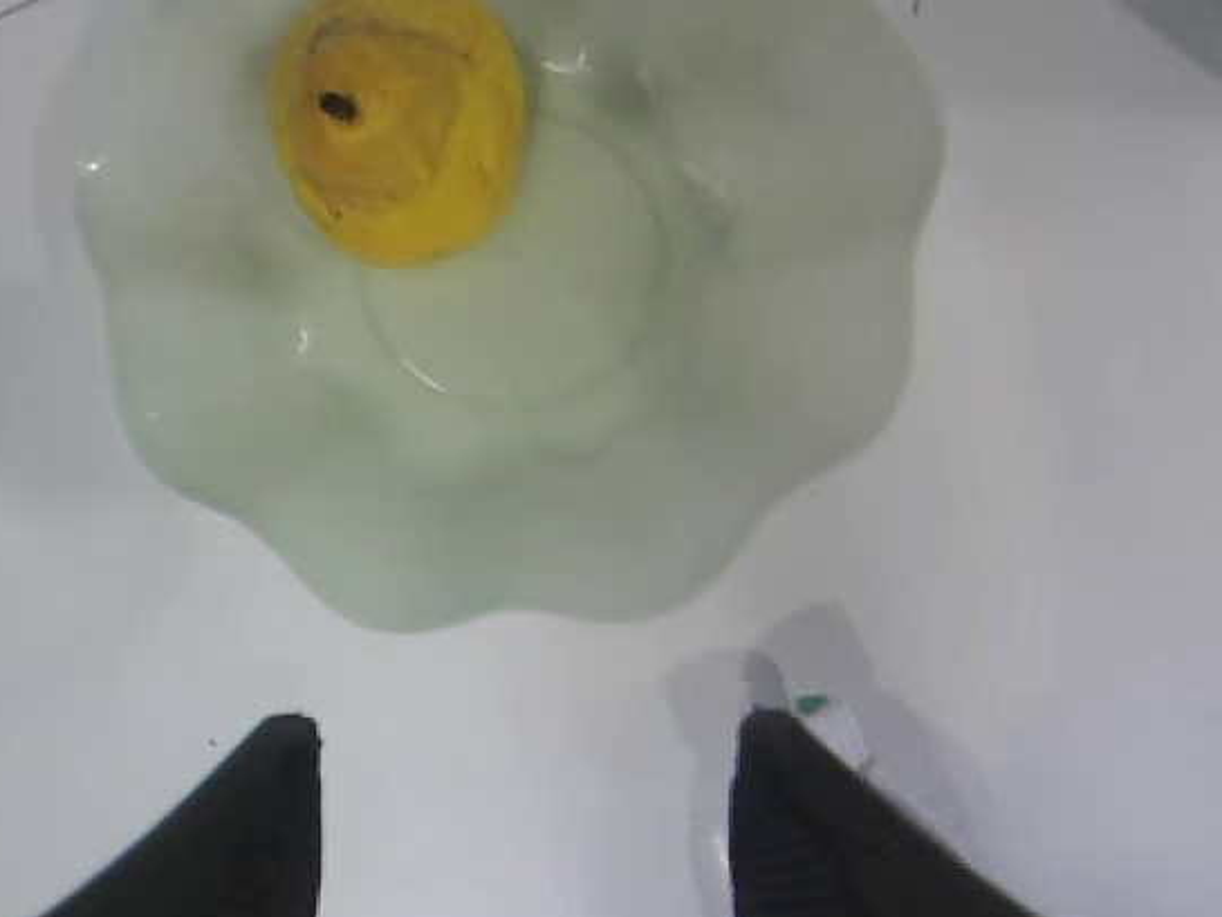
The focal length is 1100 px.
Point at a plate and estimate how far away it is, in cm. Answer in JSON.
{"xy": [528, 449], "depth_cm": 33.0}
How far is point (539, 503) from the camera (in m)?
0.330
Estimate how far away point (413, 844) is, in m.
0.332
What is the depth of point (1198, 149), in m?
0.321
